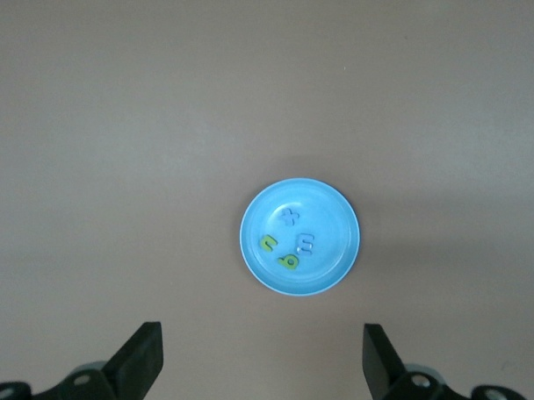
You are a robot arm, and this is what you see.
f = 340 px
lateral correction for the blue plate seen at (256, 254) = Left.
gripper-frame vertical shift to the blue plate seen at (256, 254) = 4.5 cm down.
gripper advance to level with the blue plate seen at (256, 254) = 42.4 cm.
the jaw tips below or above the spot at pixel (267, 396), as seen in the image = Above.
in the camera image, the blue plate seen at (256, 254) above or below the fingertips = Above.
